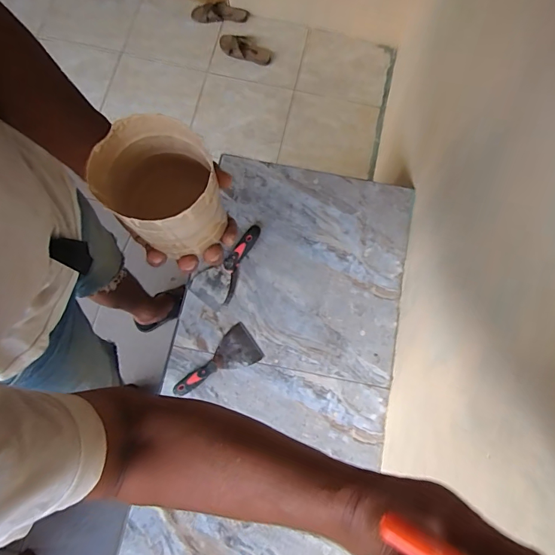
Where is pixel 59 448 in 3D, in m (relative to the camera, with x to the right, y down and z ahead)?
(-0.153, 0.120, 0.287)

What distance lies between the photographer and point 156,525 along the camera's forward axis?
0.79 metres

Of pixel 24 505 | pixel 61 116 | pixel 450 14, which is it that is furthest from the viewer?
pixel 450 14

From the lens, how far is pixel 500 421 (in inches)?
18.57

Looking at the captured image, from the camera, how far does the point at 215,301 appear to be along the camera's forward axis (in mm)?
921

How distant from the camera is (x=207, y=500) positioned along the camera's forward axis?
1.093 ft

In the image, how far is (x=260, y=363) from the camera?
2.958 ft

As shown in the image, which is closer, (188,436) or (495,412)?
(188,436)

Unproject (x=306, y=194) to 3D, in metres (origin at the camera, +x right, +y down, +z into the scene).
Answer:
(0.071, -0.201, 0.994)

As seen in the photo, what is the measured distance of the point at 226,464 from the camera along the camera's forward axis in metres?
0.32

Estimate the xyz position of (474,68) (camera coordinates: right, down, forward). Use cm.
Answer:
(71.7, -76.1, 148.7)

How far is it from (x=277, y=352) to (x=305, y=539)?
37.0 centimetres

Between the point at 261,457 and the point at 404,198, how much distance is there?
0.82 m

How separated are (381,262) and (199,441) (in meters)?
0.72

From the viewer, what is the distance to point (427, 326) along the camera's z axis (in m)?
0.79

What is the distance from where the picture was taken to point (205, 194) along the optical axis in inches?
11.62

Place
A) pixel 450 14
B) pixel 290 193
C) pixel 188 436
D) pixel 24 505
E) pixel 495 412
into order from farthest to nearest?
pixel 450 14, pixel 290 193, pixel 495 412, pixel 188 436, pixel 24 505

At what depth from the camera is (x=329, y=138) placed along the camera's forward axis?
1649 mm

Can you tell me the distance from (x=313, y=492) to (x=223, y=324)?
636 mm

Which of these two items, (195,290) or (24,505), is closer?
(24,505)

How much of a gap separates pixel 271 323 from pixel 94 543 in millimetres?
858

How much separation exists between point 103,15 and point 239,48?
0.58 meters

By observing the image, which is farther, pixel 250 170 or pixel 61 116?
pixel 250 170
